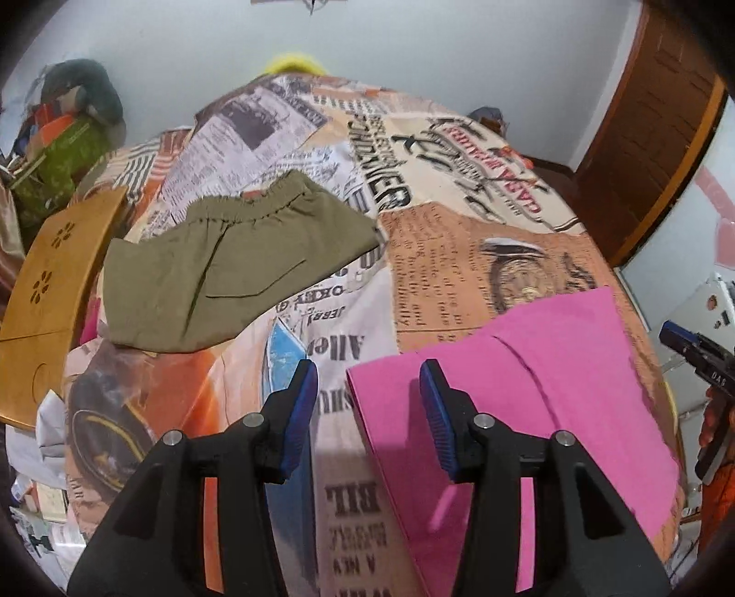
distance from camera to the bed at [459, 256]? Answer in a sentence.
The estimated depth of the bed at [459, 256] from the camera is 24.6 centimeters.

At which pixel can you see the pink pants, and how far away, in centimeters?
[551, 391], 13.3 centimeters

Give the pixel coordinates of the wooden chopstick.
There isn't a wooden chopstick in this view.

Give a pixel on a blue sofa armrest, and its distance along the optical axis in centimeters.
This image doesn't seem to have a blue sofa armrest in it.

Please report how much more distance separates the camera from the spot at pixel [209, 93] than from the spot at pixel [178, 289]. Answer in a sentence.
Relative to the camera, the spot at pixel [209, 93] is deeper than the spot at pixel [178, 289] by 64.5 centimeters.

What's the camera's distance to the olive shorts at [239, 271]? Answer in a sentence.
The z-distance from the camera to the olive shorts at [239, 271] is 28.5 centimeters.

